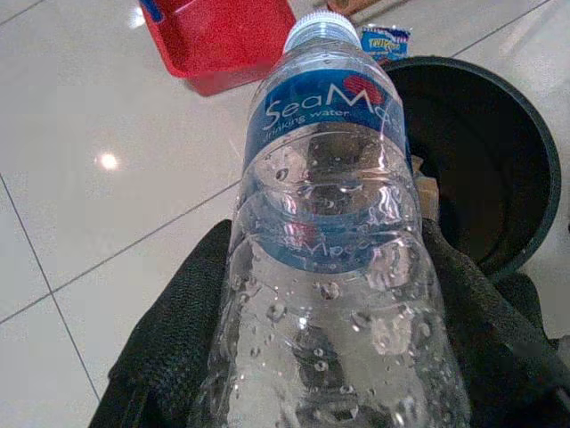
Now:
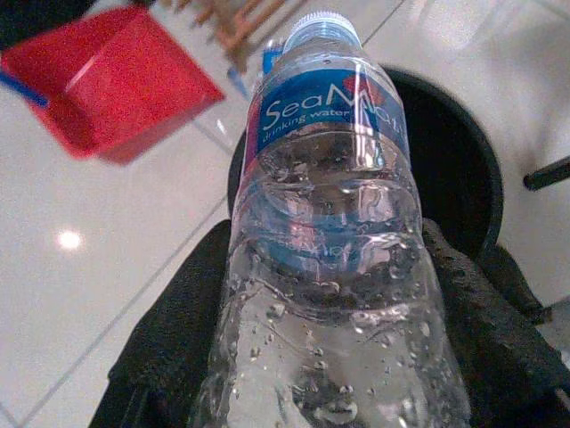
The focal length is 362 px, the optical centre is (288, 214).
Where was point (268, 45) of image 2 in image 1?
[368, 26]
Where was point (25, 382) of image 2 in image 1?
[66, 258]
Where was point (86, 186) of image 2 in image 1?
[165, 105]
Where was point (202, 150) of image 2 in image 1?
hidden
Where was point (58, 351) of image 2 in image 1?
[100, 241]
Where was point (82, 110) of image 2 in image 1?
[181, 36]
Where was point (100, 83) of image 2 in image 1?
[204, 16]
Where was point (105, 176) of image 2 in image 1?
[184, 102]
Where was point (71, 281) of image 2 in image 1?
[128, 184]
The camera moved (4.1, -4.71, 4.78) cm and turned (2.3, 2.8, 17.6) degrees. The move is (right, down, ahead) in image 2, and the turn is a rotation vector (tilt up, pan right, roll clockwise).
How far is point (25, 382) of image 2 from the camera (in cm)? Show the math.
In image 1: (66, 258)
Lens distortion: small
Without the rotation = (66, 258) rotated by (-2.3, -2.8, -17.6) degrees = (66, 345)
Parallax in x = 66 - 25 = 41 px
Pixels from centre = 66 - 288 = -222 px
Depth = (focal length * move right - pixels from centre * move ahead) / parallax = (362 * 4.1 - (-222) * 4.78) / 41 = (1484.2 - (-1061.16)) / 41 = 2545.36 / 41 = 62.1 cm
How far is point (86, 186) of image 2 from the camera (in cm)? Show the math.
In image 1: (165, 105)
Lens distortion: small
Without the rotation = (165, 105) rotated by (-2.3, -2.8, -17.6) degrees = (121, 164)
Parallax in x = 121 - 86 = 35 px
Pixels from centre = 121 - 288 = -167 px
Depth = (focal length * move right - pixels from centre * move ahead) / parallax = (362 * 4.1 - (-167) * 4.78) / 35 = (1484.2 - (-798.26)) / 35 = 2282.46 / 35 = 65.2 cm
